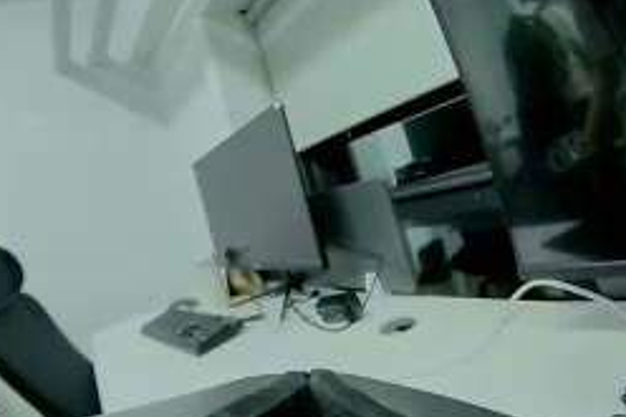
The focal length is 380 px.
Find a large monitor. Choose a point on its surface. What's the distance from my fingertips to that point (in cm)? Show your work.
Where the fingertips would meet: pixel (278, 368), depth ≈ 10.7 cm
Large monitor: pixel (248, 180), depth ≈ 93.4 cm
Forward = object depth − fingertip depth = 93.4 − 10.7 = 82.7 cm
Right of the fingertips ≈ -12.6 cm
Down from the fingertips ≈ -7.4 cm
Straight-line distance = √(forward² + right² + down²) = √(82.7² + (-12.6)² + (-7.4)²) = 84.0 cm
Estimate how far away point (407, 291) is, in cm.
72.5
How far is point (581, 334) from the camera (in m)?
0.395
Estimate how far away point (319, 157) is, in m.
1.480
